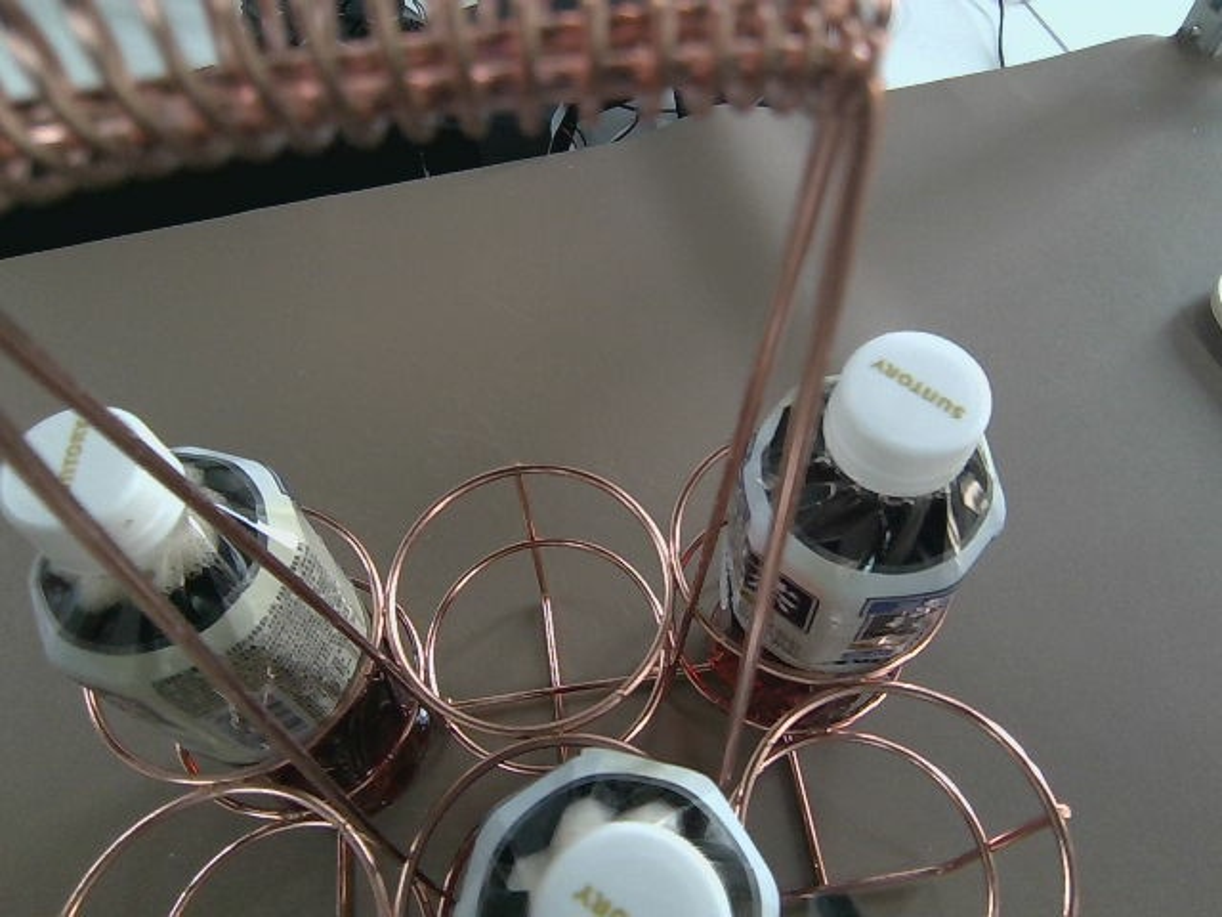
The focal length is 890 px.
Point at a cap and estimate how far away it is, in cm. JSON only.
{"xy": [909, 405], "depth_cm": 17.6}
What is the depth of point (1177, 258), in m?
0.478
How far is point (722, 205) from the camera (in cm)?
50.5
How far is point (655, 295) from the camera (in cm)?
47.2
